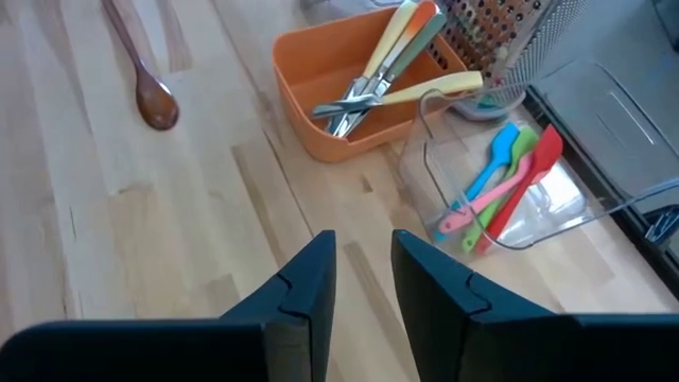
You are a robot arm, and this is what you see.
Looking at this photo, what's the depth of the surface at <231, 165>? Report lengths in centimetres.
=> 38.7 centimetres.
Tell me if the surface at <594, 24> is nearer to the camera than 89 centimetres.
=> No.
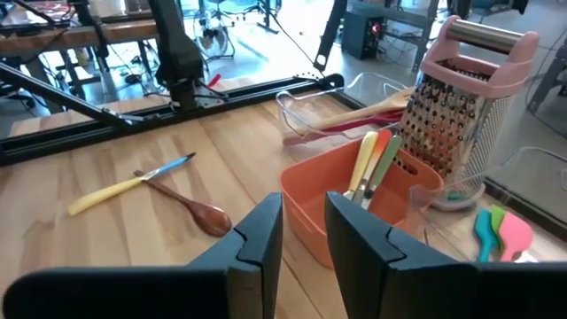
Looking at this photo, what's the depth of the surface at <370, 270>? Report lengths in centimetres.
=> 6.9 centimetres.
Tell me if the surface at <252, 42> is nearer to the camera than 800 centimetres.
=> Yes.
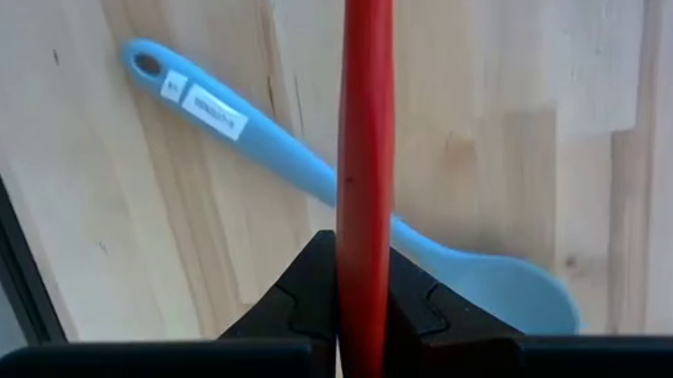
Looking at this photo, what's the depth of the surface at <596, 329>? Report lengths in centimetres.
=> 27.4 centimetres.
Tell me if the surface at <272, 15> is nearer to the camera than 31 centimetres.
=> Yes.
